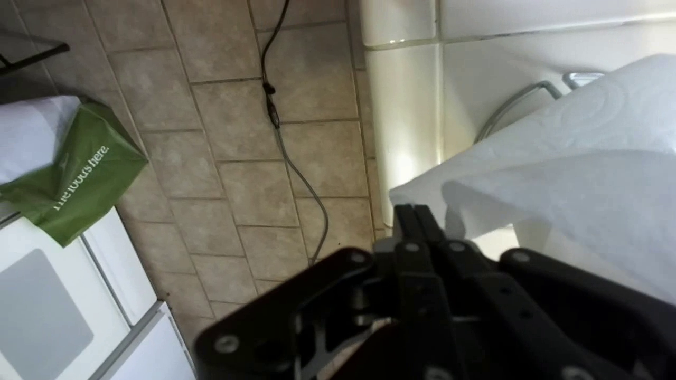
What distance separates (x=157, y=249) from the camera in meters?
1.914

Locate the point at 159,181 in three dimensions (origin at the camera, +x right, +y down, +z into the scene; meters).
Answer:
(-0.788, -0.043, 1.682)

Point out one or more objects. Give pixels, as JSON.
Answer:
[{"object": "sheet", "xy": [571, 169]}]

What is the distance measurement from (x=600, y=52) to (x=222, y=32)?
4.102 feet

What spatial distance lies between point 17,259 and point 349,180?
1.216 meters

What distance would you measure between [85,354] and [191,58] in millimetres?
1319

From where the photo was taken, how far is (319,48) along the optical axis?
48.26 inches

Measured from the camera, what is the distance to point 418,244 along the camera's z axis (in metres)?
0.131

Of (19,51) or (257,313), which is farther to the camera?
(19,51)

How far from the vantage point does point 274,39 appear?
1.247 meters

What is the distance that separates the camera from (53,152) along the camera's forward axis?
1359 mm

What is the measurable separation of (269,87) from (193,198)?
2.150 feet

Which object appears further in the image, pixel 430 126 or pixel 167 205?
pixel 167 205

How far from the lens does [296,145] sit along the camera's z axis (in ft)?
4.676

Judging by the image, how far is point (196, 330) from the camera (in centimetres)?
217.5

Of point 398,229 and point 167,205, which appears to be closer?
point 398,229

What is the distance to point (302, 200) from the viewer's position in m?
1.544

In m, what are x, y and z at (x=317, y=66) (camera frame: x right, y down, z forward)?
(-0.075, -0.406, 1.257)
